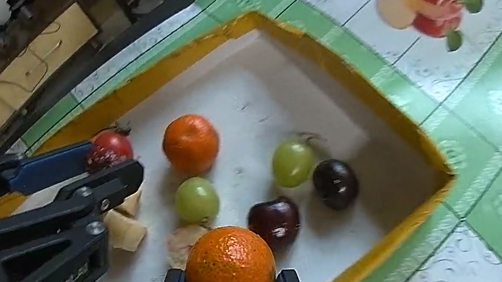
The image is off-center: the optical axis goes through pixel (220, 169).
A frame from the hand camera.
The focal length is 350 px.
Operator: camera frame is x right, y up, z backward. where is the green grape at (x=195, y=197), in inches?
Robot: (-0.7, -0.1, -7.8)
